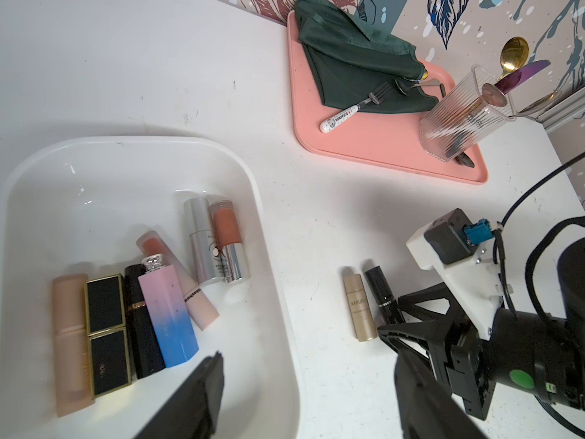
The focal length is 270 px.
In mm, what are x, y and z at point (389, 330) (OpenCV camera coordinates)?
(99, 105, 269)

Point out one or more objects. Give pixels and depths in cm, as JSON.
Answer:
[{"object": "white storage box", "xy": [90, 211], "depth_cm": 24.5}]

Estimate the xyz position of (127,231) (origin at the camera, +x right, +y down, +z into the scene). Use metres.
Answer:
(-0.146, 0.009, 0.251)

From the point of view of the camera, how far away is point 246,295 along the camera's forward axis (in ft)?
0.86

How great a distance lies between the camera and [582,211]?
0.58 m

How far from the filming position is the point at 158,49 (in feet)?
1.10

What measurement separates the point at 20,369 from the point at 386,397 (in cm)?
29.2

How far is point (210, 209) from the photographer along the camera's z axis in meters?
0.27

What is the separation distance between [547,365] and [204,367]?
0.762 ft

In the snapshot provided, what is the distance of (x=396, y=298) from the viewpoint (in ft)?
1.06

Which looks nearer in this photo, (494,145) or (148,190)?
(148,190)

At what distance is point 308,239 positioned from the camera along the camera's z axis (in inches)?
12.24

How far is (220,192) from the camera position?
0.29 metres

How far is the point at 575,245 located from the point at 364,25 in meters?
0.48

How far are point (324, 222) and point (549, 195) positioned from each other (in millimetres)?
576

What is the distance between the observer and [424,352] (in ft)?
0.86

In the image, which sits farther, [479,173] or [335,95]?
[479,173]

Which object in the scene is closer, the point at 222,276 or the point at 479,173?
the point at 222,276
